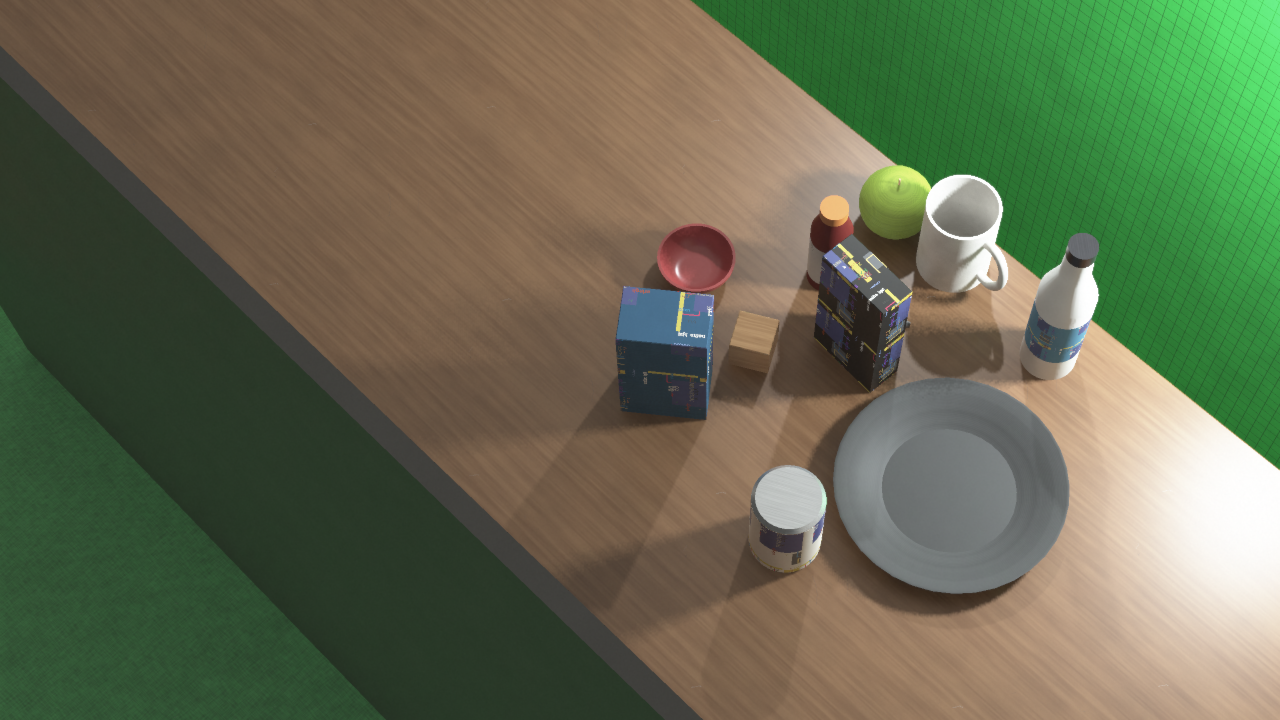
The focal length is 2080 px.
<question>How far from the camera would you say the mug at (961,217) is?</question>
<answer>2.27 metres</answer>
<question>distance from pixel (856,35) to the box at (861,312)?</question>
<answer>0.87 metres</answer>
<question>Let me know the depth of the bowl at (696,258).</question>
<answer>2.29 metres</answer>
<question>I need to know: is the bottle at (1061,312) over 1 metre from the camera? (yes/no)</question>
<answer>yes</answer>
<question>Find the depth of the box at (861,312).</question>
<answer>2.09 metres</answer>
